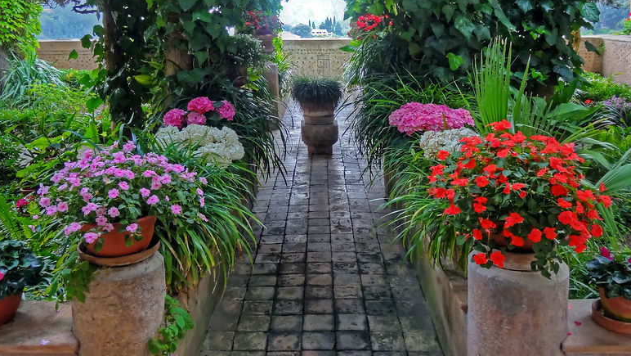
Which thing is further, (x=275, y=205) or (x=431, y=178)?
(x=275, y=205)

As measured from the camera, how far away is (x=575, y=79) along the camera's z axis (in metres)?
4.52

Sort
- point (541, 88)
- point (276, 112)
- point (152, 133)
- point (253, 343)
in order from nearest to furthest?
point (253, 343)
point (152, 133)
point (541, 88)
point (276, 112)

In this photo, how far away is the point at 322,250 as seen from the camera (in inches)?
150

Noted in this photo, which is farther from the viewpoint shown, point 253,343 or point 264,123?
point 264,123

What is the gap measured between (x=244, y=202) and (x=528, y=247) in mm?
2199

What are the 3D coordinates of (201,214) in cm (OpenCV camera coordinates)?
(-49, 15, 251)

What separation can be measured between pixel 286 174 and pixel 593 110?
106 inches

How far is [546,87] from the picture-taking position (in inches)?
184

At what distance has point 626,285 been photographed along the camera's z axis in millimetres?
2029

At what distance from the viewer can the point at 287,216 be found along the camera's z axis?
4.45 metres

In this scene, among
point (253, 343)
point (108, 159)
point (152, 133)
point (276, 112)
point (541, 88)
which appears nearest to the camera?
point (108, 159)

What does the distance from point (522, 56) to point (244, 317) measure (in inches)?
115

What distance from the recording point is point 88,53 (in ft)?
38.2

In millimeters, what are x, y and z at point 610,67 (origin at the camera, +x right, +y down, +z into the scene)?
(4617, -1731, 9223)

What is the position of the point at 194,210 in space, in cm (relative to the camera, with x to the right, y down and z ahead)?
(-49, 13, 238)

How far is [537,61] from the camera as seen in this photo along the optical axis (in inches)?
176

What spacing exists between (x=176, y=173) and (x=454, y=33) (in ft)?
8.32

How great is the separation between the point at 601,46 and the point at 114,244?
950 cm

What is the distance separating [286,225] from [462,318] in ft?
6.85

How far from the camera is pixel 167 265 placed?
7.63 feet

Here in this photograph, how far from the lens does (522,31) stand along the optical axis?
4.46 meters

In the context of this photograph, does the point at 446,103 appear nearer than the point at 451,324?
No
